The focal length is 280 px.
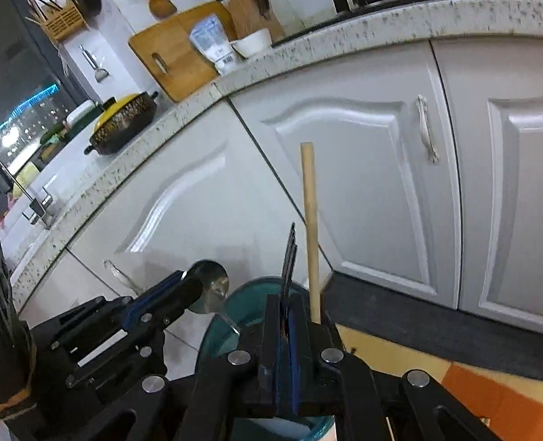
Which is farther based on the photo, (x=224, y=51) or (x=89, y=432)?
(x=224, y=51)

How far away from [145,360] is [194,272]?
0.255 feet

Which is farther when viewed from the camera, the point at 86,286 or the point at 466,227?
the point at 86,286

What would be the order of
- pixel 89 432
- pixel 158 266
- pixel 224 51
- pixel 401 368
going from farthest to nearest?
1. pixel 224 51
2. pixel 158 266
3. pixel 401 368
4. pixel 89 432

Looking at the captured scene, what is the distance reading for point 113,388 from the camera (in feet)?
0.338

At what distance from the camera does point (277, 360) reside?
75mm

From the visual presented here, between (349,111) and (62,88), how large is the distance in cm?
113.3

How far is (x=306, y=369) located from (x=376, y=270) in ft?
2.436

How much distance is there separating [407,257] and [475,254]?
18.4 centimetres

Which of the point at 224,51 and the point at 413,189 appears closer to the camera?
the point at 413,189

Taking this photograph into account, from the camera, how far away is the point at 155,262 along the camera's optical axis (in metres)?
0.532

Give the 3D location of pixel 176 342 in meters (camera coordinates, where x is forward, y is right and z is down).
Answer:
(0.584, -0.229, 0.289)

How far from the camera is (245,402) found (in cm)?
6.3

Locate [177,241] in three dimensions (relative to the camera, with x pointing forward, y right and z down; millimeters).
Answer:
(561, -200, 44)

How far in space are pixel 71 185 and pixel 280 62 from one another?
86.1 cm

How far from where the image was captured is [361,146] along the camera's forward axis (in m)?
0.453

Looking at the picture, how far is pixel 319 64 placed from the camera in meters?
0.369

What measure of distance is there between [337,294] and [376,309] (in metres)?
0.154

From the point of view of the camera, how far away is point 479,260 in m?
0.434

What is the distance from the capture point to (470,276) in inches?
18.94

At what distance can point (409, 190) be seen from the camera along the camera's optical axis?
0.449 metres

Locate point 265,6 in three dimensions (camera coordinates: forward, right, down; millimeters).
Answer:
(677, -23, -679)

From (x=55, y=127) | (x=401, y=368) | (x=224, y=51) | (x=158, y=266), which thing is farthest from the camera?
(x=55, y=127)
